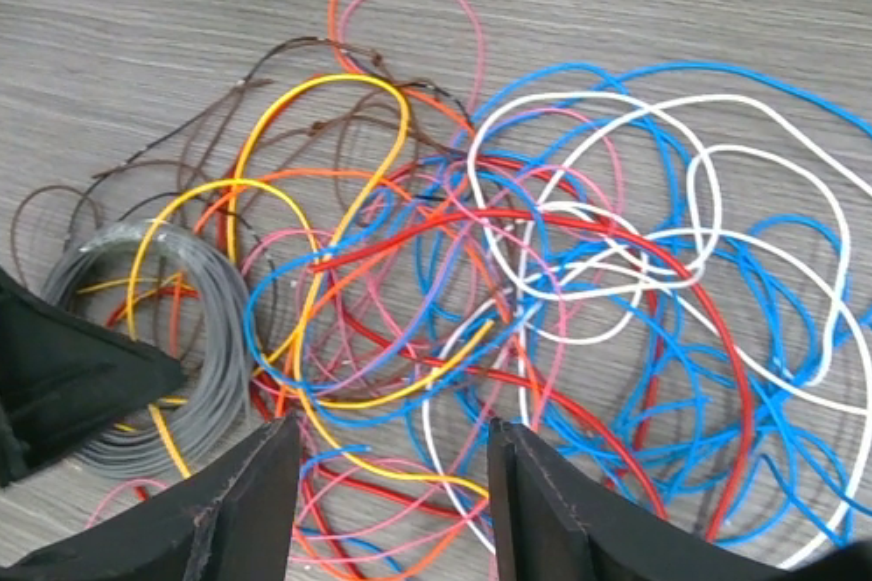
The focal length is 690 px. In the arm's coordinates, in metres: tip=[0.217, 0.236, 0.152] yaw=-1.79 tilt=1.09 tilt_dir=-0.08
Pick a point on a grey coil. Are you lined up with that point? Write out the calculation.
Grey coil: pixel (118, 455)
Going straight down, the gripper lands at: (487, 466)
Error right in the image ≈ -0.163 m
Error up in the image ≈ 0.005 m
Image right, in the arm's axes = (cos(yaw), sin(yaw)) = (cos(-1.79), sin(-1.79)) = (-0.217, -0.976)
Image up, in the arm's axes = (-sin(yaw), cos(yaw)) = (0.976, -0.217)
Move = error right × image right + error up × image up = -0.163 × (-0.217, -0.976) + 0.005 × (0.976, -0.217) = (0.040, 0.158) m
Goal = tip + move = (0.217, 0.236) + (0.040, 0.158) = (0.257, 0.394) m
Distance to move = √(0.040² + 0.158²) = 0.163 m
Lined up (within 0.02 m)? 0.163 ≥ 0.02, so no
